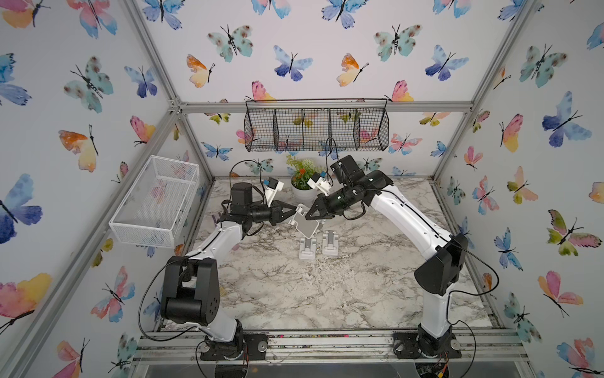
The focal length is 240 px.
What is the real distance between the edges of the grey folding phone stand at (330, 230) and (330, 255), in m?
0.109
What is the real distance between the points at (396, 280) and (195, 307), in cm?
71.1
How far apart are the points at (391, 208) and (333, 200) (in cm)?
18.1
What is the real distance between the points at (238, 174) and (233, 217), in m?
0.647
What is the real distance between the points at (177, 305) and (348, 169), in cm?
48.2
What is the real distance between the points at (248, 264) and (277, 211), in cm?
32.1
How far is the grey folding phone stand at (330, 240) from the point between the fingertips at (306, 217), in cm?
27.0
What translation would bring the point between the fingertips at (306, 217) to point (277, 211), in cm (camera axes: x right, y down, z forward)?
-9.0, -2.0, -0.3
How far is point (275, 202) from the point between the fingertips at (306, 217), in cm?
12.0
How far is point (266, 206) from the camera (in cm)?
76.0
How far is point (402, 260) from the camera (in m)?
0.950
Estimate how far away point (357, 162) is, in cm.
121.2
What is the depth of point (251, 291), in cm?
87.6
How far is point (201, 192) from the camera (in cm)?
121.7
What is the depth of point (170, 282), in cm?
45.6
